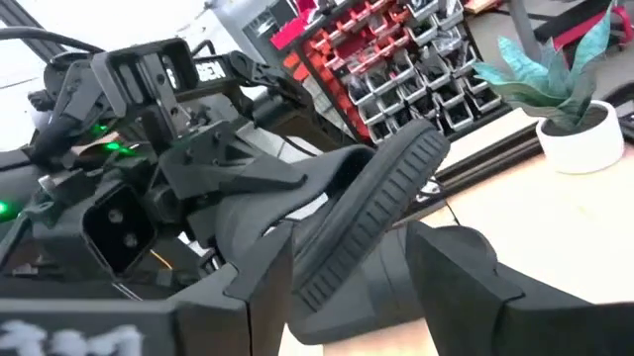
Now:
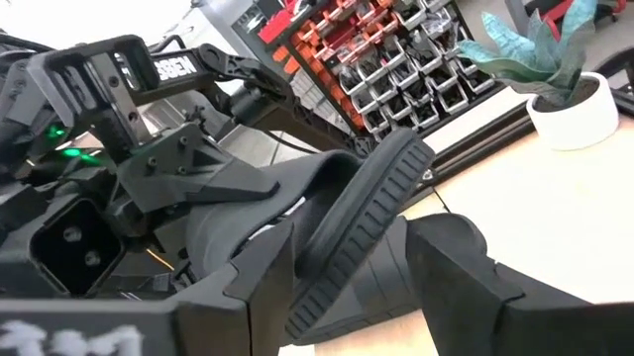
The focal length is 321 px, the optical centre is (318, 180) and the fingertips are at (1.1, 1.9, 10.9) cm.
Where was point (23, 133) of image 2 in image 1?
[75, 127]
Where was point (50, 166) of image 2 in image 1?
[88, 159]
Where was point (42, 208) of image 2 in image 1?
[91, 190]
